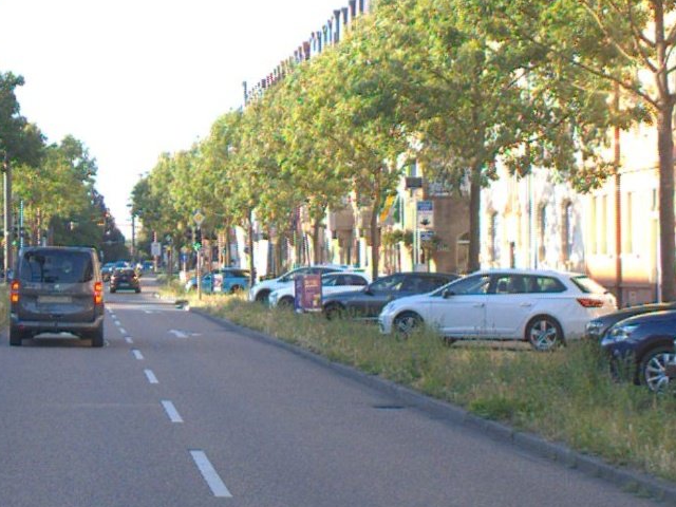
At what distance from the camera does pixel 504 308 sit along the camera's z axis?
3193 centimetres

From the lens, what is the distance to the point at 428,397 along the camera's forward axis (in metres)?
20.6

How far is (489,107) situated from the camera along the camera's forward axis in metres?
40.0

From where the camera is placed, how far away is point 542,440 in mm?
15532

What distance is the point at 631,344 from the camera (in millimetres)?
19539

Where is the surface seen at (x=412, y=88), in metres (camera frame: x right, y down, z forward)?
(1.54, -3.35, 36.95)

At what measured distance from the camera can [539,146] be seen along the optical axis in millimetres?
36584

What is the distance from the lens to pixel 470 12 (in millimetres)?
24284

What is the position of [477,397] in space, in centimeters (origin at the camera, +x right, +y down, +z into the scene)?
(149, 149, 1894)

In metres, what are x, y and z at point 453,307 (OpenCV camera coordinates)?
(2.11, 0.96, 32.43)

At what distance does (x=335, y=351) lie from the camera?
93.8ft

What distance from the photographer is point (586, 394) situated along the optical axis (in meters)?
18.3
